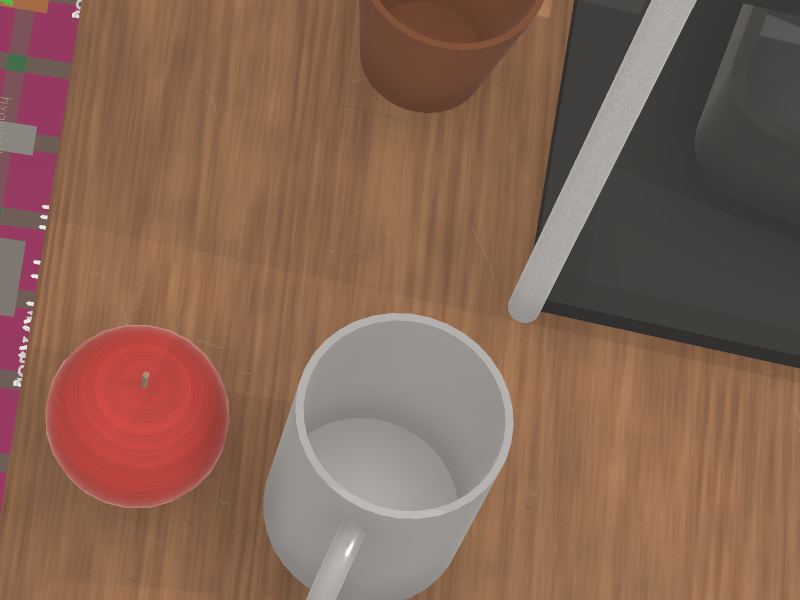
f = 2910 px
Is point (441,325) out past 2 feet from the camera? yes
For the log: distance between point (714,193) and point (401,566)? It comes to 0.8 feet.
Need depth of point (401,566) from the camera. 3.6 feet, roughly.
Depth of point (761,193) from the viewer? It's about 4.0 feet away.
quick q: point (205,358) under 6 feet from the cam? yes
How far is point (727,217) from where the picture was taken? Depth: 4.0 feet.
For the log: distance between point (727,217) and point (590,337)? ~0.3 feet
